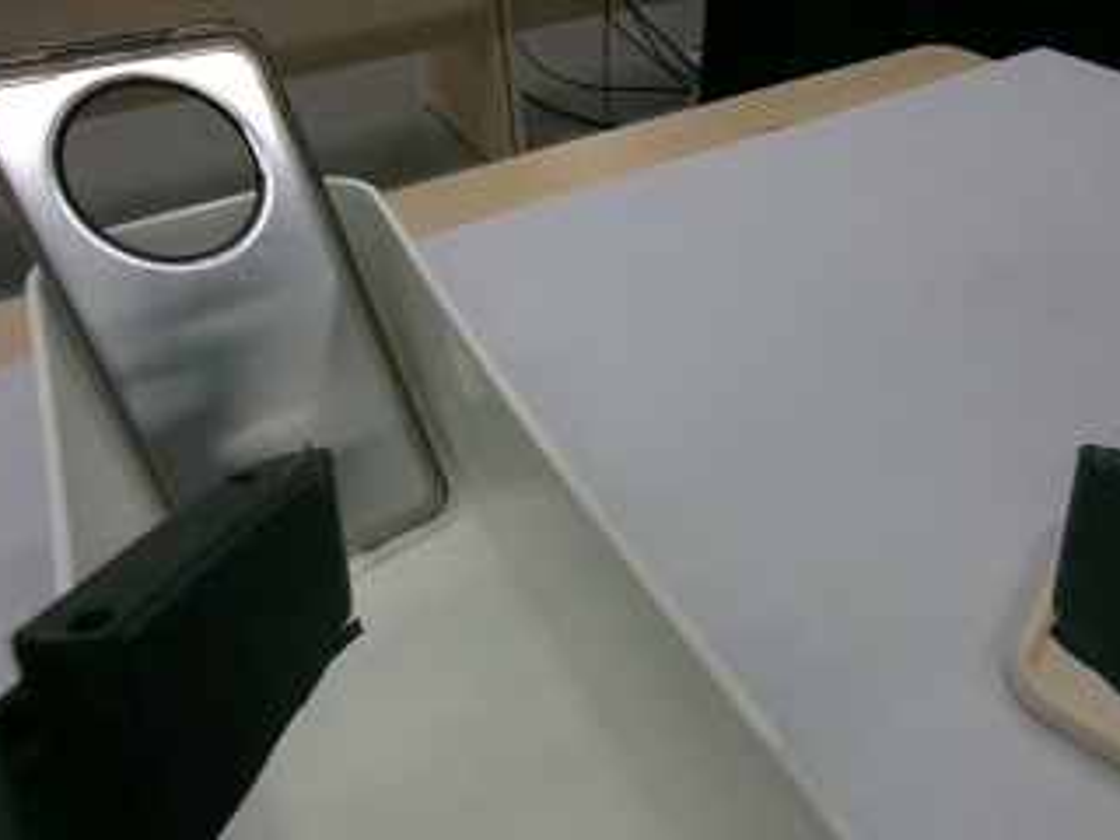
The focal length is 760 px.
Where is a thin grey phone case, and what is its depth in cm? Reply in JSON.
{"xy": [229, 337], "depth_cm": 22.9}
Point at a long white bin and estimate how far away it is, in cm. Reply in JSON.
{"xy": [530, 708], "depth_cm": 21.7}
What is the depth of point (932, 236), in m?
0.404
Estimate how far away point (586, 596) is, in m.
0.178
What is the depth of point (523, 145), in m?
1.804
